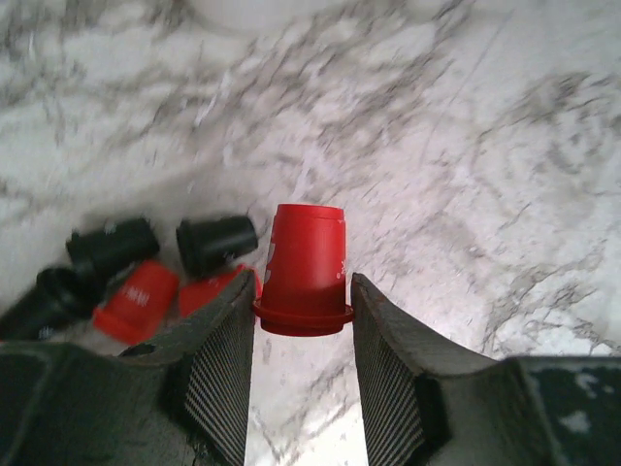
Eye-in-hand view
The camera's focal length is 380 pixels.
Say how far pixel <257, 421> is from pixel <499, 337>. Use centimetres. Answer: 17.2cm
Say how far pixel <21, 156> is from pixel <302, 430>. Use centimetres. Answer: 24.1cm
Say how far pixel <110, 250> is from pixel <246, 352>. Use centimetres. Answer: 12.9cm
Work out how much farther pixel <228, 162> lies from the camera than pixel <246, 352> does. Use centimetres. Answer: 14.3cm
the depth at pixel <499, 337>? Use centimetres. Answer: 26.2cm
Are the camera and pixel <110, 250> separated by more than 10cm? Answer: yes
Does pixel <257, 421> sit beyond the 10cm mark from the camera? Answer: yes
